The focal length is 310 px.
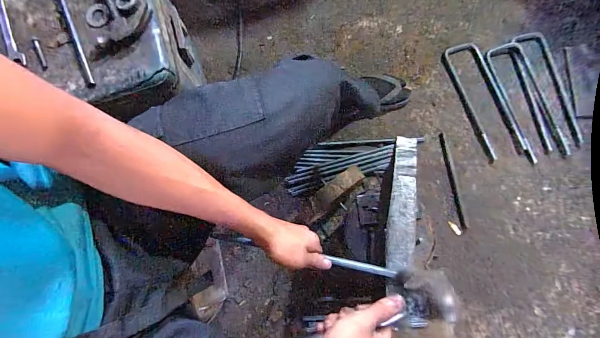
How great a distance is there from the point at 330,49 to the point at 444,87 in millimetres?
364

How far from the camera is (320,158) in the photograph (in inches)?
34.84

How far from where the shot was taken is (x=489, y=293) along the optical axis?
32.60 inches

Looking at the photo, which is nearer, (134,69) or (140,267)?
(140,267)

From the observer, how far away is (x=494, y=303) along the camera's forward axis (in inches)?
32.44

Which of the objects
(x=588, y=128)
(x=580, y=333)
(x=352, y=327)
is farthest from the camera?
(x=588, y=128)

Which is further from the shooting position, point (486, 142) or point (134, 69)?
point (486, 142)

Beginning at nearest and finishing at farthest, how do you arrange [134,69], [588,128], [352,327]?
1. [352,327]
2. [134,69]
3. [588,128]

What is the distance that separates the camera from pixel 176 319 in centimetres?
41.2

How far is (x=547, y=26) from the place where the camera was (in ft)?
3.18

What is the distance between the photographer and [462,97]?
92.8 centimetres

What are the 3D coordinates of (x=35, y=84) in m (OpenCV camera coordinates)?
(-0.218, -0.070, 0.253)

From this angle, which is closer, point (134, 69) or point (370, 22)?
point (134, 69)

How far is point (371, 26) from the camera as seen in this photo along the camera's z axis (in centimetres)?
98.3

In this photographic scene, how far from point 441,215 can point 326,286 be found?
36.9cm

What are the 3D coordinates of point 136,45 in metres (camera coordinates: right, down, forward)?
(-0.287, -0.215, 0.542)

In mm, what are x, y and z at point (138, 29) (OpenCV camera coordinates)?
(-283, -243, 539)

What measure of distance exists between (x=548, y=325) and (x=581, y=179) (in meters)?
0.41

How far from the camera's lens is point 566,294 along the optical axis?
82.9 cm

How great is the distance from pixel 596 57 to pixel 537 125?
10.95 inches

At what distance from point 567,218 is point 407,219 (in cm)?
67.7

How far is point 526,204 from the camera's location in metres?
0.88

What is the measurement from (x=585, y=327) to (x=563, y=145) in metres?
0.48
